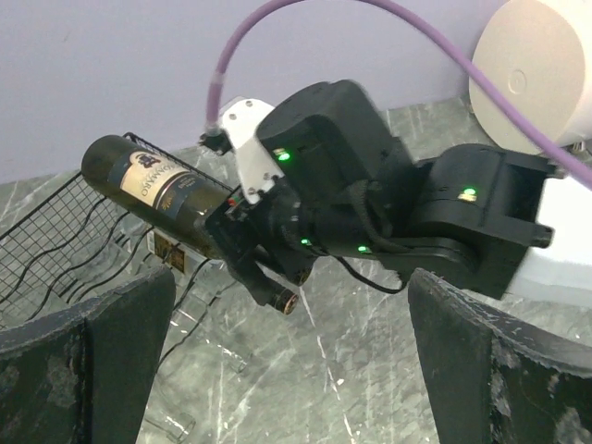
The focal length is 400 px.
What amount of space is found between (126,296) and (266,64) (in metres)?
0.59

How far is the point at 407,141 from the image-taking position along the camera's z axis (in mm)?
729

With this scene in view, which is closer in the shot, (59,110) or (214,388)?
(214,388)

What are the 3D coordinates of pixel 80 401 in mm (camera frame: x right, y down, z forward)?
(-45, 37, 83)

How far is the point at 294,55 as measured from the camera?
634 mm

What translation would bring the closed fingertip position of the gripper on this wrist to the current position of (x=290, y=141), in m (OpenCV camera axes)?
(-0.001, -0.064, 0.080)

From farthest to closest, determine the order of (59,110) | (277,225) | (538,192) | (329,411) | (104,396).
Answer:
(59,110)
(329,411)
(277,225)
(538,192)
(104,396)

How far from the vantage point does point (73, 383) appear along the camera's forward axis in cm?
8.0

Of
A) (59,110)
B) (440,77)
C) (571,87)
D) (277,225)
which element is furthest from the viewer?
(440,77)

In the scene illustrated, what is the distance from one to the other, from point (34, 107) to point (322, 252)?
51.9 cm

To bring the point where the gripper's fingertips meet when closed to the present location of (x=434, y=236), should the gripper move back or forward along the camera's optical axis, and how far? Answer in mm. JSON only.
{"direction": "forward", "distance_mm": 71}

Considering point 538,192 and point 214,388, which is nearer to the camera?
point 538,192

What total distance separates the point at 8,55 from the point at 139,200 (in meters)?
0.29

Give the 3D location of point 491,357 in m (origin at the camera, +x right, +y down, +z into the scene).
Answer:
(0.043, 0.030, 0.085)

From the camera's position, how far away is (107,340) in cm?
9.5

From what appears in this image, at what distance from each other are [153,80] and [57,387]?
0.60m

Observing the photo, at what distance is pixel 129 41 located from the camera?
547mm

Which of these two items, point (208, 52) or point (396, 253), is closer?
point (396, 253)

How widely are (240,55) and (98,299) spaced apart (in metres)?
0.57

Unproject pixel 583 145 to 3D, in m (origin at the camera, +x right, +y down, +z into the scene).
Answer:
(0.530, -0.141, 0.716)

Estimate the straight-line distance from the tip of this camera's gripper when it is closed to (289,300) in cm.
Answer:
33.9

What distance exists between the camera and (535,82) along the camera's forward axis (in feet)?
1.95

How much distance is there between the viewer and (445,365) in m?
0.11

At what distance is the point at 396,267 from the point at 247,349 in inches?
12.83

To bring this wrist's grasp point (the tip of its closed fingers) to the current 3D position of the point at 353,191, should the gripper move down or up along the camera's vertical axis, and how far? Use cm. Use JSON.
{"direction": "up", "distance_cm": 3.7}

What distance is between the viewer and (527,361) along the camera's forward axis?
73mm

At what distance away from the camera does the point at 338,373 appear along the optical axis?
0.50 m
